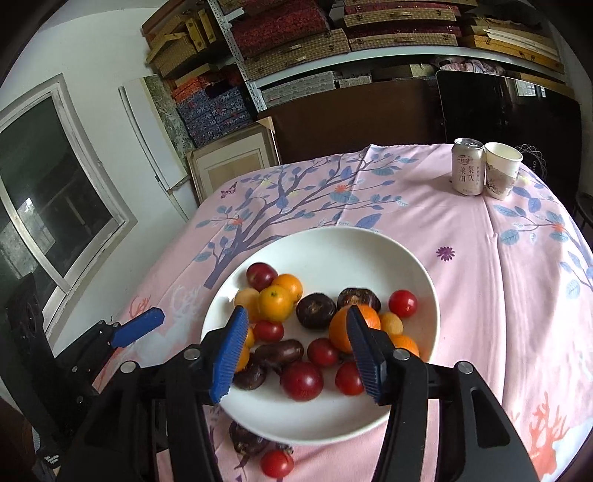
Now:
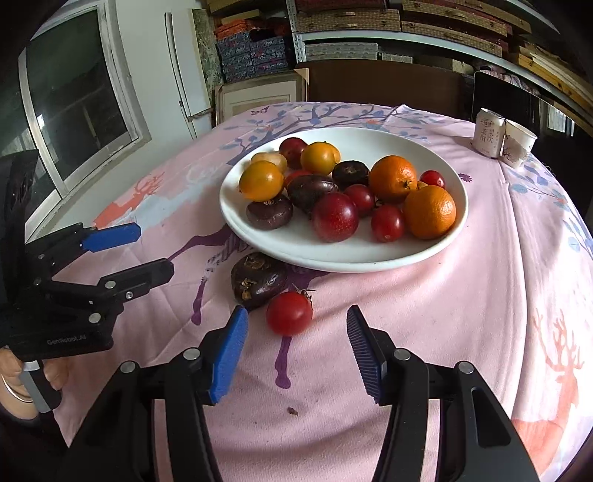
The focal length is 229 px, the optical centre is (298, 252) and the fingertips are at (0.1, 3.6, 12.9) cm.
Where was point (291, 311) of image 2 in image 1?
[277, 466]
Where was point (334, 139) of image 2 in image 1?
[298, 251]
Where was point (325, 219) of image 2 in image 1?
[291, 389]
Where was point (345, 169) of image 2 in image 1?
[308, 309]
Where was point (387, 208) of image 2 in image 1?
[348, 367]
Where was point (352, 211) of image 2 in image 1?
[314, 377]
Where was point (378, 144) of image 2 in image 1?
[344, 247]
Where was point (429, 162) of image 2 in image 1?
[401, 265]
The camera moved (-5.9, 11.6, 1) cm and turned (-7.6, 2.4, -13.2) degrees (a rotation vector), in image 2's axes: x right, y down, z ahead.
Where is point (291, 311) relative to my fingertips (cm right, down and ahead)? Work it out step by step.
Same point in image 1: (277, 466)
Lens distortion: too large to triangulate
Depth by eye: about 13.9 cm
Right of the camera = (x - centre x) * depth / focal length = (291 - 298) * 13.9 / 229 = -0.4 cm
Down from the camera = (y - centre y) * depth / focal length = (311 - 252) * 13.9 / 229 = 3.6 cm
Offset = (right, down, depth) - fingertips = (-0.4, 3.6, 13.9) - (0.1, 3.6, 12.9) = (-0.5, 0.0, 1.0) cm
Is that point where the fingertips would close? maybe
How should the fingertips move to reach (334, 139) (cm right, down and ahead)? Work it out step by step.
Same point in image 1: (298, 251)
Lens distortion: too large to triangulate
Depth by eye: about 29.8 cm
Right of the camera: about 5.2 cm
Down from the camera: about -16.3 cm
Offset = (right, down, depth) - fingertips = (5.2, -16.3, 29.8) - (0.1, 3.6, 12.9) = (5.1, -19.9, 16.9) cm
Is that point where the fingertips would close? no
